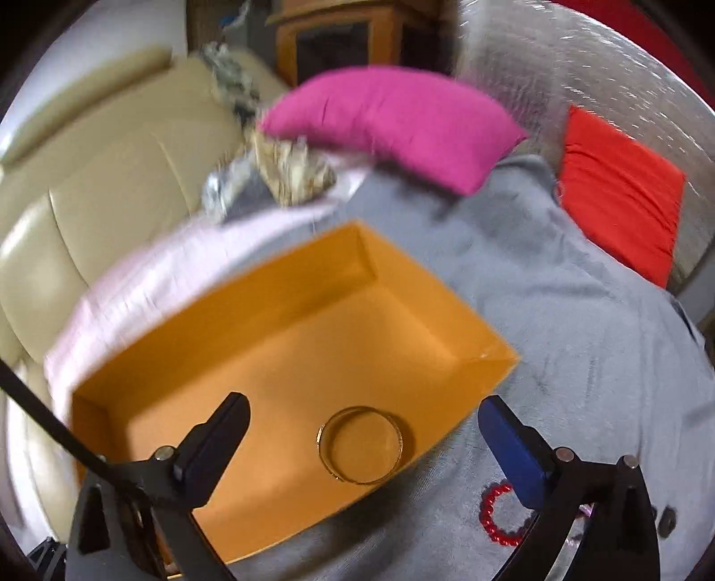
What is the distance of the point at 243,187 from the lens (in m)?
0.41

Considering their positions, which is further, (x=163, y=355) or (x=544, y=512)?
(x=163, y=355)

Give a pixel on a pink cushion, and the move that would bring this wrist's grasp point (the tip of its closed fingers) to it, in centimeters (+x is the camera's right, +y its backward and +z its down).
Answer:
[393, 120], offset (3.8, -14.7, -27.5)

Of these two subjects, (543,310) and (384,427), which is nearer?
(384,427)

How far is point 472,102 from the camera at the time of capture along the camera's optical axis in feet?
1.03

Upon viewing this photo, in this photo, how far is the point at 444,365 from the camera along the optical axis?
235 millimetres

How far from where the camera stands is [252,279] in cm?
23.6

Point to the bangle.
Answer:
[361,444]

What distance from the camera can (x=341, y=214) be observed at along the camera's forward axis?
394 mm

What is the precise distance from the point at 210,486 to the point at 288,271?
0.707ft

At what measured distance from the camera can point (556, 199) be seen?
1.365ft

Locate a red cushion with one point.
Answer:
(621, 196)

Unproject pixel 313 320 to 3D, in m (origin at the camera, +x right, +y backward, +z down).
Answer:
(-0.047, -0.266, 0.006)

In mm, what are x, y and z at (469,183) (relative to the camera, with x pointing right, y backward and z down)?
(115, -255, -140)

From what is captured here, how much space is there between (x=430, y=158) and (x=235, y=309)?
10.25 inches

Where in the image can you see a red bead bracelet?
(498, 518)

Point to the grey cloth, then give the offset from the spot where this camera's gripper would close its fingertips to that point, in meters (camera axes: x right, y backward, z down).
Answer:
(581,313), offset (0.287, -0.149, -0.038)

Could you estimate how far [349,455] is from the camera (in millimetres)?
189

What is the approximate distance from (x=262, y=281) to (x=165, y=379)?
0.482ft

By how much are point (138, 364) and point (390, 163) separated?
0.45 meters

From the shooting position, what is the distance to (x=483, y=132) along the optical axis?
0.28 meters

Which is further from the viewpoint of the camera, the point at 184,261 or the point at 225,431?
the point at 184,261
